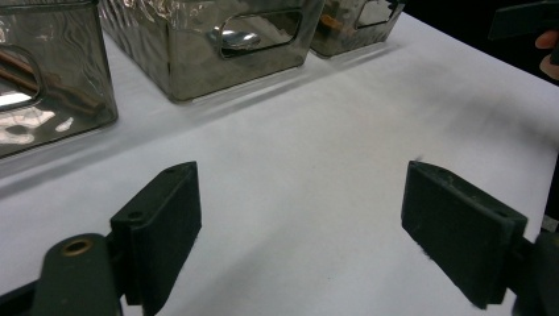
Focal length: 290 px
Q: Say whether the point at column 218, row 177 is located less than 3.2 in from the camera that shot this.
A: No
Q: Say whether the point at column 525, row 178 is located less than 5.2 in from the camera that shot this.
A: No
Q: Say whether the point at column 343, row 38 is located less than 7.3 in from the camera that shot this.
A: No
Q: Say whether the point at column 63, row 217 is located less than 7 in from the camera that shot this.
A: Yes
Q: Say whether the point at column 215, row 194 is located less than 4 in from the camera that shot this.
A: No
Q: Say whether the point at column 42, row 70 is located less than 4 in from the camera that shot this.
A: No
